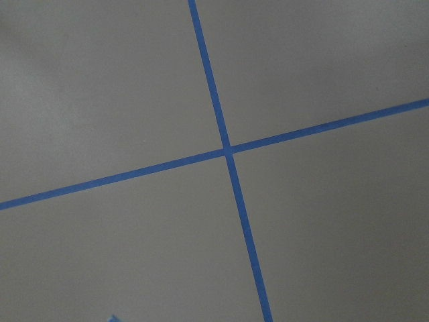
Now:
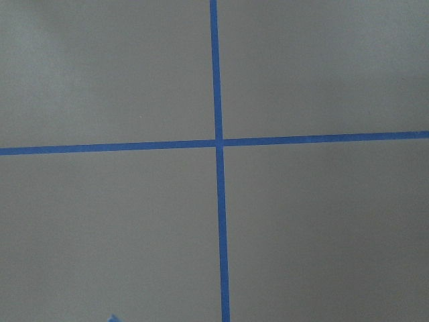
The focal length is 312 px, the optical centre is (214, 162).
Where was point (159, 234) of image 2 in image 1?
[186, 255]
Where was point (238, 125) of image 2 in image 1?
[243, 129]
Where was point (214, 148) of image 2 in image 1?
[223, 157]
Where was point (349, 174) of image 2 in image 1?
[368, 156]
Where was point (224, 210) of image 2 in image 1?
[246, 218]
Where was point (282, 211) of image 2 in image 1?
[306, 208]
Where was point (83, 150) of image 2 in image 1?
[95, 185]
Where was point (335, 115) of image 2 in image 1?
[341, 98]
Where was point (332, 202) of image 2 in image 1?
[357, 188]
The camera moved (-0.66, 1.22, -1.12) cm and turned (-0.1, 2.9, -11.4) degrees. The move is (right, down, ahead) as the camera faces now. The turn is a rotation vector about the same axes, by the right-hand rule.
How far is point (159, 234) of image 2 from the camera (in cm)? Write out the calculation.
Match in image 1: (186, 255)
Lens distortion: small
Without the rotation = (186, 255) rotated by (0.1, -2.9, 11.4) degrees = (152, 246)
Parallax in y = 246 - 234 = 12 px
Pixels from centre = 246 - 162 = 84 px
Depth = (focal length * move down - pixels from centre * move ahead) / parallax = (312 * 1.22 - 84 * (-1.12)) / 12 = (380.64 - (-94.08)) / 12 = 474.72 / 12 = 39.6 cm
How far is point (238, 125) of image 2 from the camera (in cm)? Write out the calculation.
Match in image 1: (243, 129)
Lens distortion: small
Without the rotation = (243, 129) rotated by (0.1, -2.9, 11.4) degrees = (233, 133)
Parallax in y = 133 - 125 = 8 px, too small to triangulate
Estimated depth: about 42.3 cm
